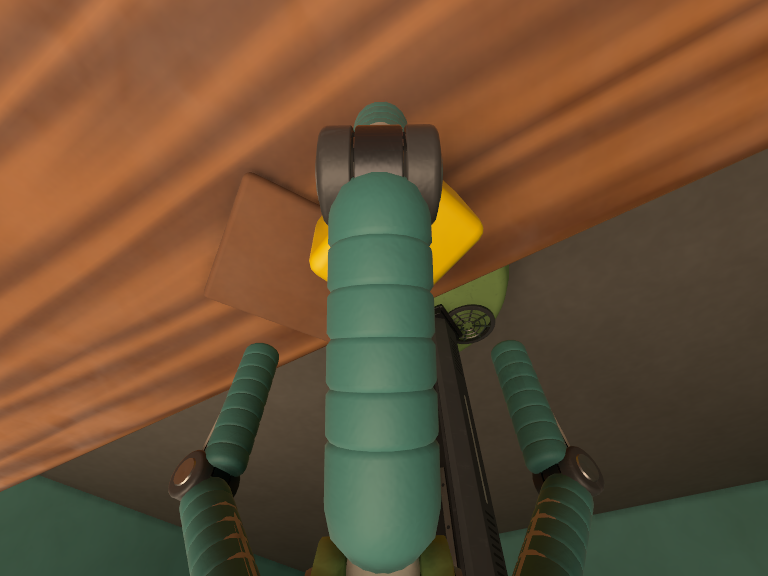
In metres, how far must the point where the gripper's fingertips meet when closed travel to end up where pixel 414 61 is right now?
0.099

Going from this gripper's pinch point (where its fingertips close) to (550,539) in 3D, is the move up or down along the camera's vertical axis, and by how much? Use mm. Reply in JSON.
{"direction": "down", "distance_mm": 58}

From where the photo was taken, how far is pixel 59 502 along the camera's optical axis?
198.1 centimetres

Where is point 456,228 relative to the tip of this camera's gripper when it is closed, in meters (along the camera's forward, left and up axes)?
(0.010, -0.028, 0.026)

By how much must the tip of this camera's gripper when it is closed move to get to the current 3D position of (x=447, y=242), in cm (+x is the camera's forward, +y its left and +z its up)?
(1.3, -2.5, 2.1)

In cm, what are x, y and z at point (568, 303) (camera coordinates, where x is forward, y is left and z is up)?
(120.7, -60.9, -5.1)

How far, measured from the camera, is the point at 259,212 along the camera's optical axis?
0.609ft

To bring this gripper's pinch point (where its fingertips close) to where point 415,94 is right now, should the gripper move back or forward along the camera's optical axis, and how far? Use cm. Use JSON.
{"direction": "forward", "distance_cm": 2.7}

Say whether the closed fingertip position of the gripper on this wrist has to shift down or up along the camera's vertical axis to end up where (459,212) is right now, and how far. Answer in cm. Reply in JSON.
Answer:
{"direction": "up", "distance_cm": 3.2}

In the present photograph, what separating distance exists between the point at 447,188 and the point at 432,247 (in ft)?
0.085

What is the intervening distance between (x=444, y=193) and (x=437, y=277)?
1.39 inches

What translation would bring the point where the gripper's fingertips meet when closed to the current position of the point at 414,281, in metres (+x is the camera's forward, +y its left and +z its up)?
(-0.090, -0.004, 0.004)

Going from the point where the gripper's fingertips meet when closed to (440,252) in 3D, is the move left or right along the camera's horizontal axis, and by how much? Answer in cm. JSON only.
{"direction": "right", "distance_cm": 2.3}

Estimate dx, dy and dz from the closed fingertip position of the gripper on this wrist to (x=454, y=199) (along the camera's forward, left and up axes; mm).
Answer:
(7, -27, 37)

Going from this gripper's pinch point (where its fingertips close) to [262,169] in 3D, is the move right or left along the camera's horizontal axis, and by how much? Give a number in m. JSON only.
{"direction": "left", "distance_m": 0.060}

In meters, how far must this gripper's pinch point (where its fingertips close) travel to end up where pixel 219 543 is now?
0.084

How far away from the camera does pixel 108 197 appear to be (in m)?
0.188

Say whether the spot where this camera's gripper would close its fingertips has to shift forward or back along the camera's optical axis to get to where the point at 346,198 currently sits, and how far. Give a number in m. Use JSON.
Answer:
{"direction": "back", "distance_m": 0.088}

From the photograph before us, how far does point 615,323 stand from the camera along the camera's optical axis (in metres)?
1.268

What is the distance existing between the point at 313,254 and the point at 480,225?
0.223 feet
